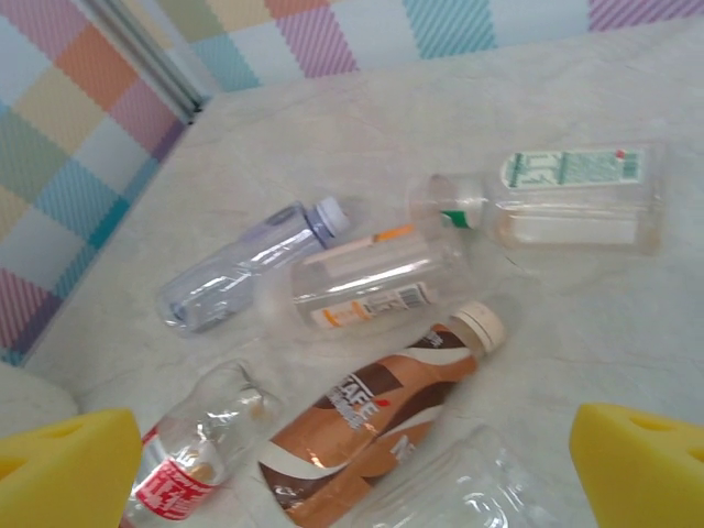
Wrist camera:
When a scanner sweeps this picture from top to bottom, does it reach the green label seen at (553, 167) later than the brown-labelled bottle seen at (328, 457)?
no

If the green label seen at (553, 167) were nudged slightly to the right from the camera's view, would the green label seen at (553, 167) and the brown-labelled bottle seen at (328, 457) end up further apart or closer together?
further apart

Placing a thin print of this photo face down on a lightbox and looking down through the paper, which side would the green label seen at (553, 167) appear on: left or right?
left

